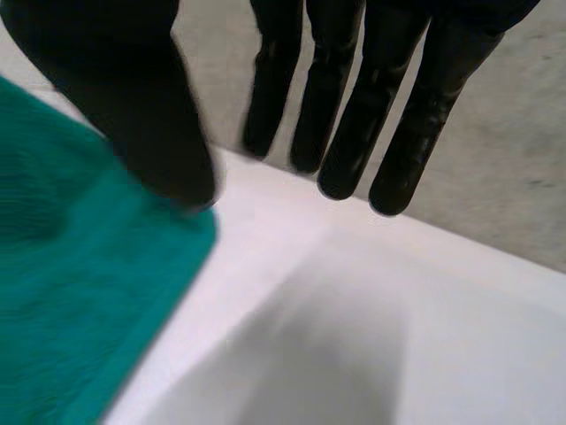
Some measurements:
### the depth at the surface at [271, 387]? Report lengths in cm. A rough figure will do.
18 centimetres

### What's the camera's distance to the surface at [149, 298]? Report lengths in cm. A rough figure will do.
21 centimetres

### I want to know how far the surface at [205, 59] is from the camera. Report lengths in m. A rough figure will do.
0.65 metres

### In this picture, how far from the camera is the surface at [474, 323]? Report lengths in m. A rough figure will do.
0.28 metres

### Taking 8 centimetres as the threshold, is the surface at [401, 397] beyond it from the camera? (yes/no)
yes

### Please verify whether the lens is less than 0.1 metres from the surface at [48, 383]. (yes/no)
no

